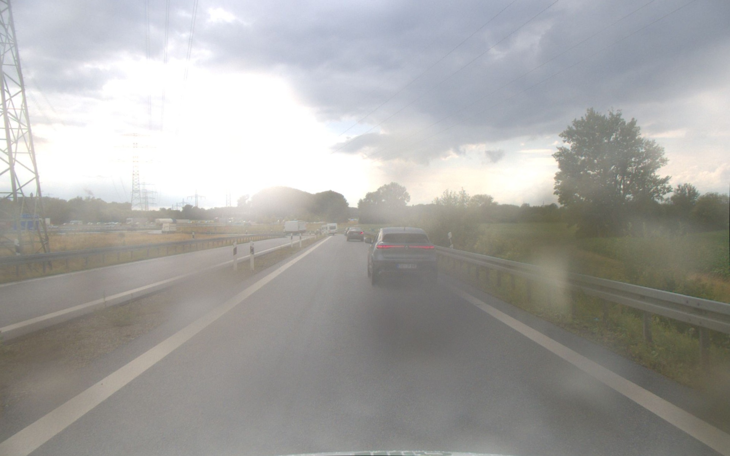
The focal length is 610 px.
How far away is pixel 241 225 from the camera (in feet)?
73.8

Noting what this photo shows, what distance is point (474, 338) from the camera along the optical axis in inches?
340

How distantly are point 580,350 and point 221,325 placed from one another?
533cm

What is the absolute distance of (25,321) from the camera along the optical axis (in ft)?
35.0

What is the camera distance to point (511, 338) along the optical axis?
8532mm

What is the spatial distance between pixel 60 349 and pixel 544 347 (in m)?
6.31

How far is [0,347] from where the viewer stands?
7.60 metres

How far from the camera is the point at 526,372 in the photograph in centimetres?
659

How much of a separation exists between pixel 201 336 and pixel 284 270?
12.6m

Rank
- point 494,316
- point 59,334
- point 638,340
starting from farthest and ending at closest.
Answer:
point 494,316 > point 59,334 > point 638,340

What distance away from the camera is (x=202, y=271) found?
22006 mm

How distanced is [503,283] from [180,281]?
9.37 metres

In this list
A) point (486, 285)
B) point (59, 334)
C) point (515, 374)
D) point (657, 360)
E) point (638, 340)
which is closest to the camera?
point (515, 374)

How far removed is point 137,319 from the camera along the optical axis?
10.2 meters

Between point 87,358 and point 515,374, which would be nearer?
point 515,374

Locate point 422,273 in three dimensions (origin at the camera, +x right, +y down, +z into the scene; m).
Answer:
(1.29, 1.16, 15.20)

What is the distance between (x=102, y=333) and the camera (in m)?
9.46

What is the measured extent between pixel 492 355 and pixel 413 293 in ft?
25.3

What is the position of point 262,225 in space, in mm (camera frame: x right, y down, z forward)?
(-4017, 48, 22731)

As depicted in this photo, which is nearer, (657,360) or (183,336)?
(657,360)

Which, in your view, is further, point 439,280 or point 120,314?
point 439,280

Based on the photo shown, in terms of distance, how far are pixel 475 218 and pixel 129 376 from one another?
3426cm

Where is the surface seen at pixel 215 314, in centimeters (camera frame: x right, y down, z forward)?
(-269, 149, 1057)
